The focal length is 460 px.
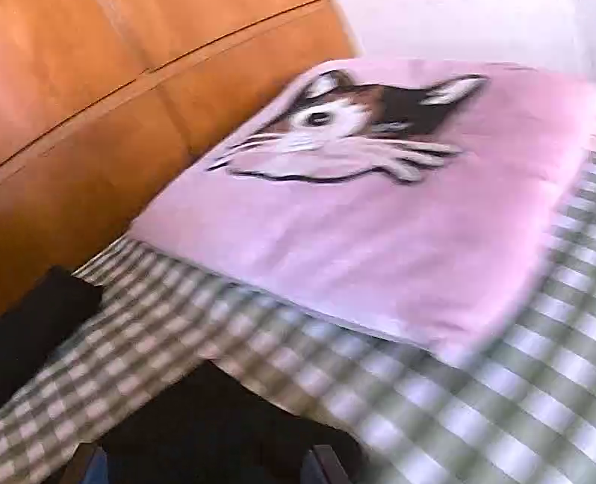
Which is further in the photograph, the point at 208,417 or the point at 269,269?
the point at 269,269

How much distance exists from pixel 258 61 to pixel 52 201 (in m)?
0.349

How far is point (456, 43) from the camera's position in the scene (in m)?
0.632

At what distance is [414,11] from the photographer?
0.649 meters

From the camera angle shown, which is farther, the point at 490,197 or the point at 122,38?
the point at 122,38

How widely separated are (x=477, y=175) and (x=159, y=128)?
0.425 metres

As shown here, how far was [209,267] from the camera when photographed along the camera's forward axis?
13.02 inches

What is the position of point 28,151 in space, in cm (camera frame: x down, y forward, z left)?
(-11.6, 45.6, 29.9)

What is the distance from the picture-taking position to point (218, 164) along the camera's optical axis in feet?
1.356

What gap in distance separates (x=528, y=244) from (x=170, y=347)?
22.6 centimetres

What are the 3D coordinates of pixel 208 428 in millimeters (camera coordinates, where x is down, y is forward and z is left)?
(90, 208, 42)

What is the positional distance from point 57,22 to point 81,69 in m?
0.068

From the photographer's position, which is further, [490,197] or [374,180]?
[374,180]

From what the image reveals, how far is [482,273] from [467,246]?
19mm

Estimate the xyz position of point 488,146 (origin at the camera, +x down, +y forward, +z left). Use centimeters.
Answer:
(-6.5, 27.7, -12.4)

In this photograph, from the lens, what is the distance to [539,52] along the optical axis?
552 mm

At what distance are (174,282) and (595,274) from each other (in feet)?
1.000

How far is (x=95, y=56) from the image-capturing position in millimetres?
486

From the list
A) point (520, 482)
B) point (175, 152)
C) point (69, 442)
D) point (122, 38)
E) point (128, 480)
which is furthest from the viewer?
point (175, 152)

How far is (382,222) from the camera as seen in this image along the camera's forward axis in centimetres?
26.0

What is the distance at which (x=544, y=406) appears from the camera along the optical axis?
173mm

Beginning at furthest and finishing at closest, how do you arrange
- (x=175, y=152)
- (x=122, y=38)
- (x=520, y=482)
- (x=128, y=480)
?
1. (x=175, y=152)
2. (x=122, y=38)
3. (x=128, y=480)
4. (x=520, y=482)

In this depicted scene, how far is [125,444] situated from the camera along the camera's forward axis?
0.214 meters
